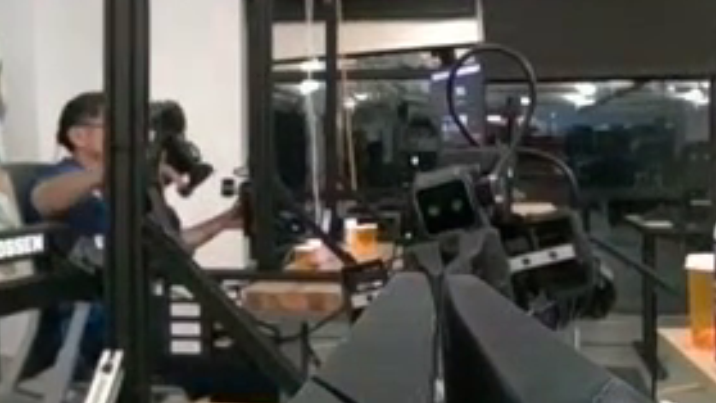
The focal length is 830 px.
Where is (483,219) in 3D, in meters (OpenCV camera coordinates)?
(0.089, 0.013, 0.593)

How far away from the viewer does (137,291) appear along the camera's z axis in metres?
0.81

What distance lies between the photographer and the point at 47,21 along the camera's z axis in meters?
3.34

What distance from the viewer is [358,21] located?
14.345 feet

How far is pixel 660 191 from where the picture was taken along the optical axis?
4251 millimetres

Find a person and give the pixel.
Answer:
(78,160)

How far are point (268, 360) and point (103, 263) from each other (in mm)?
184

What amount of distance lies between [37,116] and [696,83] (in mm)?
3106

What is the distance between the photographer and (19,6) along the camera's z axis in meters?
3.31

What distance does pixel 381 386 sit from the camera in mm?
75

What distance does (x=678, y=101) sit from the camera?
4.19m

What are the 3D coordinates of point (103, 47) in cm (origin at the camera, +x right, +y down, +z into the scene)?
(-23.3, -14.2, 77.2)

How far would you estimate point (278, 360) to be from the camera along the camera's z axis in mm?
814
